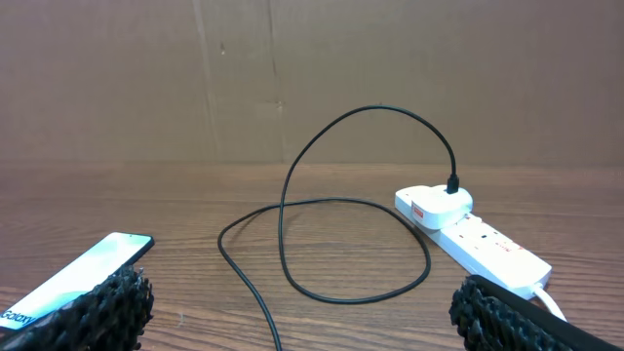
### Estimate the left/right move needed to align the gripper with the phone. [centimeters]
25.0 cm to the left

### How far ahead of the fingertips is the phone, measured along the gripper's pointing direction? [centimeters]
About 26.1 cm

